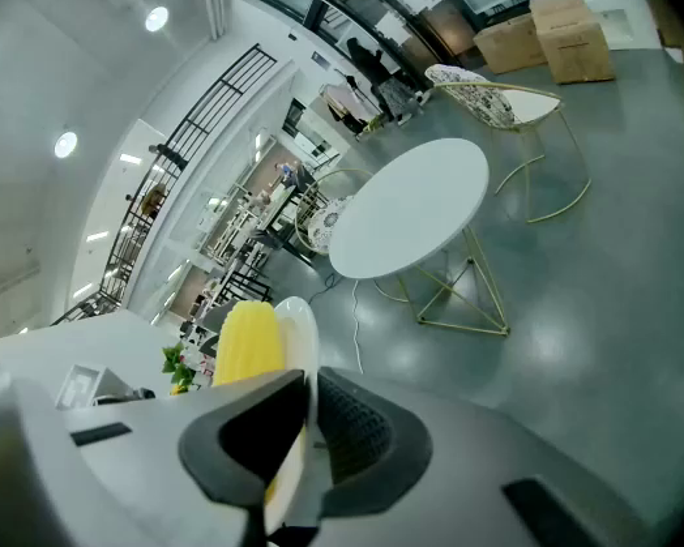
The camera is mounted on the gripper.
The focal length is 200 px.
Which is closer to the camera if you compare point (247, 263) and point (170, 311)?
=> point (247, 263)
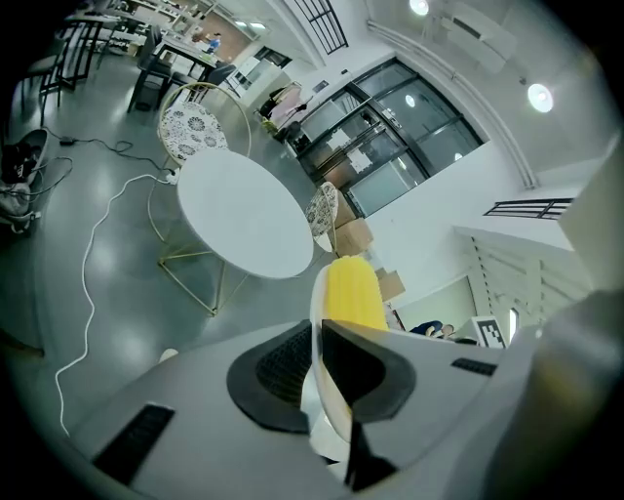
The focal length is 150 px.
Which is closer to the camera if you compare point (259, 195) and point (424, 276)?
=> point (259, 195)
